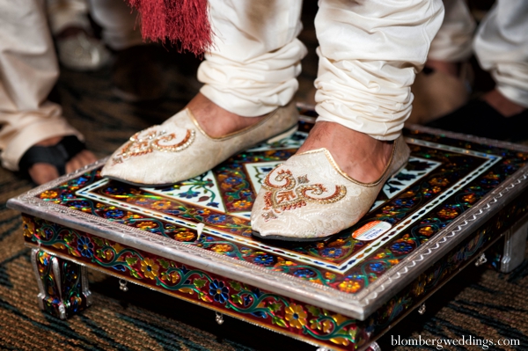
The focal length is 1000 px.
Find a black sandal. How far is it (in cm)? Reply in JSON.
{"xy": [52, 154], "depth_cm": 145.3}
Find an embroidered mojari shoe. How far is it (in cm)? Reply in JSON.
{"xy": [189, 148], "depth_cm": 117.6}
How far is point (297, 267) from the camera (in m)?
0.999
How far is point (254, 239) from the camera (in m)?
1.048
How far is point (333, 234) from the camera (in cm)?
105.2
